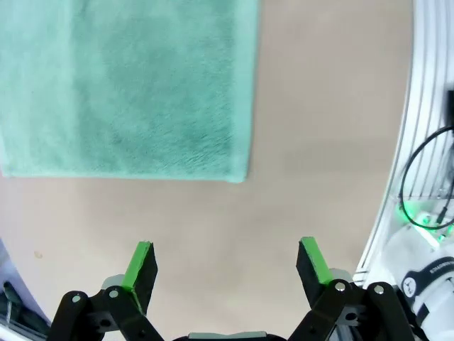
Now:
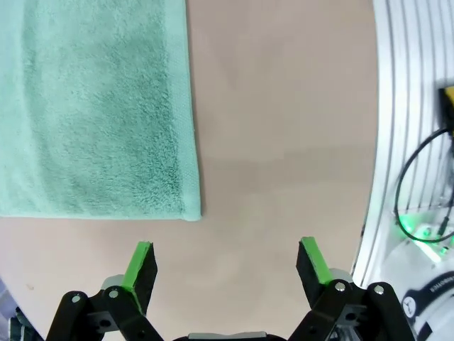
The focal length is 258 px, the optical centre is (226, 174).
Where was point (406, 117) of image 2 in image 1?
[418, 112]
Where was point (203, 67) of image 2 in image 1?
[268, 38]
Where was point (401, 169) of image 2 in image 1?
[408, 159]
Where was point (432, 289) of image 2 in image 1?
[431, 271]
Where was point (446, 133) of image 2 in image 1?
[450, 131]
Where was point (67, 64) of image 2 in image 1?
[125, 16]
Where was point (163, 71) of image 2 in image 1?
[230, 36]
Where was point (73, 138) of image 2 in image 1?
[121, 91]
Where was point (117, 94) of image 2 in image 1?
[179, 52]
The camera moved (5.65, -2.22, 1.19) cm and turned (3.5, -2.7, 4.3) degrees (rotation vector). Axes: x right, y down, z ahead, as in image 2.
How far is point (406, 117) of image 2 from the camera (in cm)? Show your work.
Match in image 1: (418, 112)
Lens distortion: too large to triangulate
Depth: about 32.6 cm
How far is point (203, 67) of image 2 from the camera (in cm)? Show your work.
Match in image 1: (268, 38)
Lens distortion: too large to triangulate
Depth: about 19.5 cm
